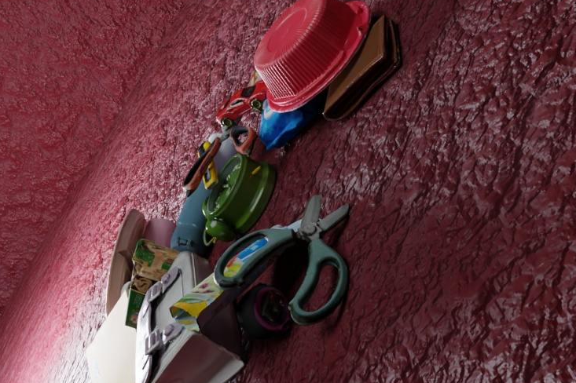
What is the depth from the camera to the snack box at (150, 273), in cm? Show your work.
Edge pixels: (170, 247), (125, 325)
Physical size parallel to the image plane ≈ 13.6 cm
Apparent size = √((170 - 125)² + (325 - 247)²) = 90 px
Focal length ≈ 720 px
Distance = focal length × physical size / apparent size = 720 × 13.6 / 90 = 108.8 cm
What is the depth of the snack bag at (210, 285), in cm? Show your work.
Edge pixels: (184, 327), (300, 220)
Physical size parallel to the image plane ≈ 18.4 cm
Apparent size = √((300 - 184)² + (327 - 220)²) = 158 px
Distance = focal length × physical size / apparent size = 720 × 18.4 / 158 = 83.8 cm
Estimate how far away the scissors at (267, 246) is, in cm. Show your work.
Edge pixels: (214, 269), (348, 269)
Physical size parallel to the image plane ≈ 14.4 cm
Apparent size = 348 - 214 = 134 px
Distance = focal length × physical size / apparent size = 720 × 14.4 / 134 = 77.4 cm
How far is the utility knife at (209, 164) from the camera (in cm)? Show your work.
Edge pixels: (217, 137), (213, 186)
Physical size parallel to the image plane ≈ 7.8 cm
Apparent size = √((217 - 213)² + (186 - 137)²) = 49 px
Distance = focal length × physical size / apparent size = 720 × 7.8 / 49 = 114.6 cm
